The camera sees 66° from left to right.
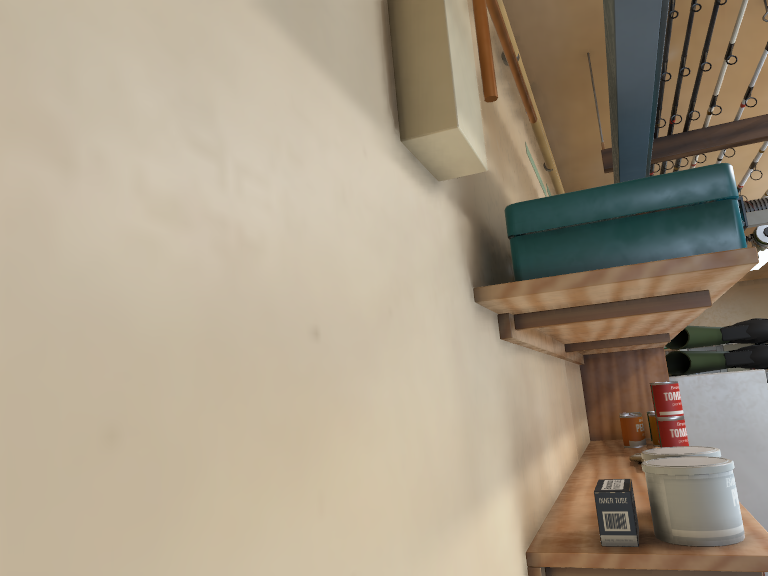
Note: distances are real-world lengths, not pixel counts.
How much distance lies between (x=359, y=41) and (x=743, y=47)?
5.874 feet

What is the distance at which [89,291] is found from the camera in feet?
0.687

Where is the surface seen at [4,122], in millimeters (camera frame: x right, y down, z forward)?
(-121, -53, 188)

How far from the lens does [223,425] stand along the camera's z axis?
267mm

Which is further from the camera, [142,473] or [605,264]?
[605,264]

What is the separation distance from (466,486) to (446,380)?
0.381ft

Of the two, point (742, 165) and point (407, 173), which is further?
point (742, 165)

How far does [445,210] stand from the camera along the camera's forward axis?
2.333ft

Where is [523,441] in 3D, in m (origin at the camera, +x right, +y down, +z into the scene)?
(0.231, 0.254, 0.976)

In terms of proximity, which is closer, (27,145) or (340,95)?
(27,145)

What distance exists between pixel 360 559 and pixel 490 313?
1.797 ft

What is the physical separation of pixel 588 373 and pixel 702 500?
1.690 meters

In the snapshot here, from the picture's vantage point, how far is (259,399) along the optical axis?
0.296 meters

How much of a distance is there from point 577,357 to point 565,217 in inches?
57.27

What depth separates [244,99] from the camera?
1.064ft

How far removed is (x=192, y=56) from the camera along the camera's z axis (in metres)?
0.286

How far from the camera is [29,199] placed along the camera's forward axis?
0.632 feet

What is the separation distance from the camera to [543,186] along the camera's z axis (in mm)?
2078

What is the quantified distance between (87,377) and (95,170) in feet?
0.251

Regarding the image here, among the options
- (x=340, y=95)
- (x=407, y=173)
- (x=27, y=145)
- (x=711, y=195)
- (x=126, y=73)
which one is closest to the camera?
(x=27, y=145)

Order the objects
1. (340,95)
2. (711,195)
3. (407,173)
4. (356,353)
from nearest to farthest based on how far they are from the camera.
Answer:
(356,353) → (340,95) → (407,173) → (711,195)

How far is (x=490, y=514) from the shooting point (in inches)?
27.54

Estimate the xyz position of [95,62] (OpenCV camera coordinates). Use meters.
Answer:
(-0.111, -0.087, 0.228)
